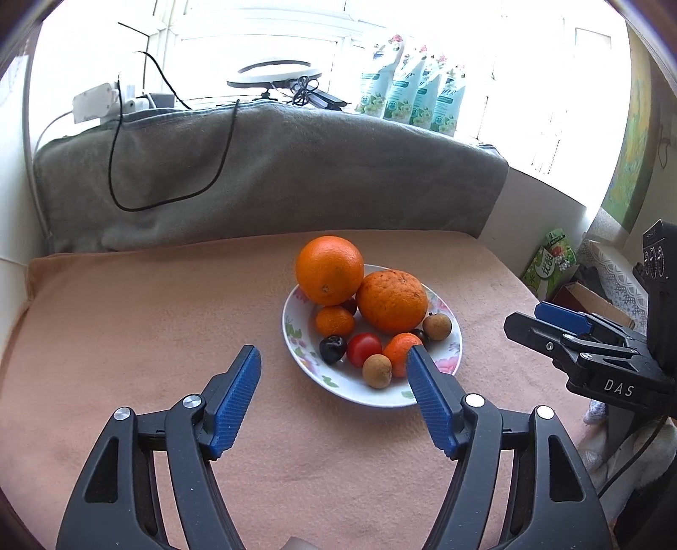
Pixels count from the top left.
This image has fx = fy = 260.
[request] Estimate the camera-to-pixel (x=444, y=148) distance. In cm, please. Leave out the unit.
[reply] 34.5
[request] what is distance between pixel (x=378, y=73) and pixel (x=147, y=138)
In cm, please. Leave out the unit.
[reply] 43.0
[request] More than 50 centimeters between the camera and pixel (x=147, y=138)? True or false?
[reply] False
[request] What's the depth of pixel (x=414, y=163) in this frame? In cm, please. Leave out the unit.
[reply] 35.0
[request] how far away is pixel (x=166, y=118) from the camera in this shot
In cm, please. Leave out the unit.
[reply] 20.8
